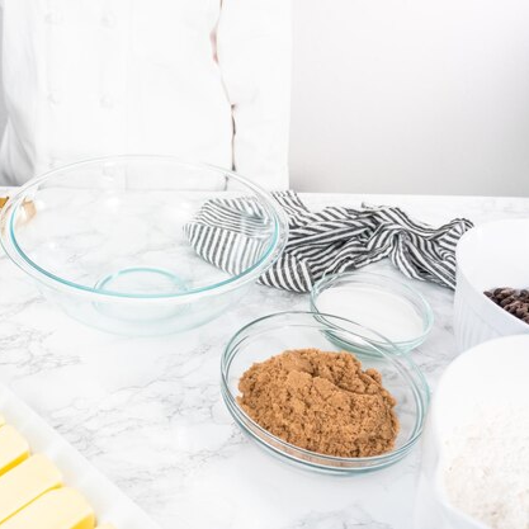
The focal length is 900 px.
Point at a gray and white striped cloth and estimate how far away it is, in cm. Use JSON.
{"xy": [324, 240], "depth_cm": 79.9}
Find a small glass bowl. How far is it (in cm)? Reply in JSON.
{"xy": [322, 338], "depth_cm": 71.1}
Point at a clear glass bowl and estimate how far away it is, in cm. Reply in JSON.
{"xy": [135, 242], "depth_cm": 81.1}
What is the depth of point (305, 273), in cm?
76.2
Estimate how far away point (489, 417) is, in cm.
57.1
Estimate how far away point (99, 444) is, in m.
0.64
